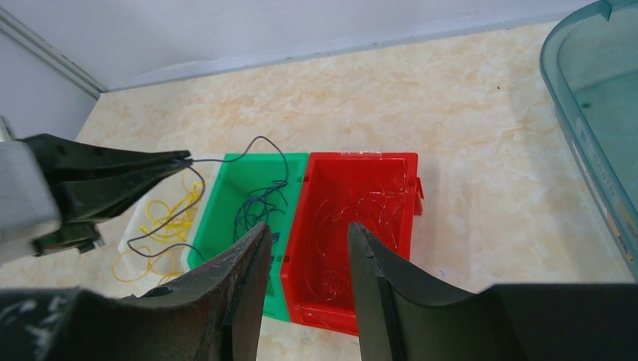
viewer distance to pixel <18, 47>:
68 centimetres.
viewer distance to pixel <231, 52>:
64 centimetres.
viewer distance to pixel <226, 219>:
41 centimetres.
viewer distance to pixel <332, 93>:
51 centimetres.
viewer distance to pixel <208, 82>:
65 centimetres.
